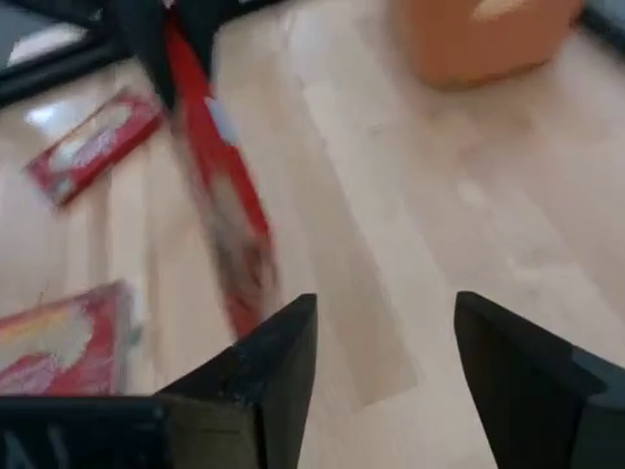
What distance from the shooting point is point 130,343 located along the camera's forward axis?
0.360m

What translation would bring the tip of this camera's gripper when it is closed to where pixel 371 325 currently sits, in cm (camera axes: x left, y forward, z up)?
(-2.6, 20.6, -4.9)

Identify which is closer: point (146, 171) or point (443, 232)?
point (443, 232)

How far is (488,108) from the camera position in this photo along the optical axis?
1.304 ft

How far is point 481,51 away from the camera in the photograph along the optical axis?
0.377m

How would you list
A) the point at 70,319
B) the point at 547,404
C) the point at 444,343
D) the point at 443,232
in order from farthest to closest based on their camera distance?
the point at 70,319 > the point at 443,232 > the point at 444,343 > the point at 547,404

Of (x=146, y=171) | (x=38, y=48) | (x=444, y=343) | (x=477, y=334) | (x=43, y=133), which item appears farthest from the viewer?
(x=38, y=48)

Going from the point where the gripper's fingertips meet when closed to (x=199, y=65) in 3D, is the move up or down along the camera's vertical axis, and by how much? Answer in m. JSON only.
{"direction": "up", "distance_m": 0.089}

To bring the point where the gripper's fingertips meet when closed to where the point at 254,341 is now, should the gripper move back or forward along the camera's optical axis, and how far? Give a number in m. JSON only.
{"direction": "back", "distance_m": 0.031}

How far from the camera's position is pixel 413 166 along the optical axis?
384 millimetres

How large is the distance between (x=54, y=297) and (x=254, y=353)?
1.346ft

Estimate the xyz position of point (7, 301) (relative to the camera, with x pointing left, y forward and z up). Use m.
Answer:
(0.290, 0.421, -0.064)

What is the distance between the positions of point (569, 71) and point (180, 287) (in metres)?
0.425

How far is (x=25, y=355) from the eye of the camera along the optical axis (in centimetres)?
36.4

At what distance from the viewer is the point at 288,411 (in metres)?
0.074

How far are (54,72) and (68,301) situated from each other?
15.49 inches

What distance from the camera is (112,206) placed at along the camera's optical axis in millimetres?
457

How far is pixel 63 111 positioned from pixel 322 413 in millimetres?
535

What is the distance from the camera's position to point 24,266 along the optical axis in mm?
442

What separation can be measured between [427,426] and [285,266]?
167 mm

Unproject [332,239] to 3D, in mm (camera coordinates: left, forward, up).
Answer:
(-18, 364, -4)

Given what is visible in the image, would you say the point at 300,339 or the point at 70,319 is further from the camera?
the point at 70,319

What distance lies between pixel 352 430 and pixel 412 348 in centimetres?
6.9

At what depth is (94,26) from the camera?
1.904 feet

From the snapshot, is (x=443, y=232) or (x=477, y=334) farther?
(x=443, y=232)

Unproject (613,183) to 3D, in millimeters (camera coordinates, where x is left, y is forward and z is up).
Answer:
(-245, 323, 42)

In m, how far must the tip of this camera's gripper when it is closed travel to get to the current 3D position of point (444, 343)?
0.208
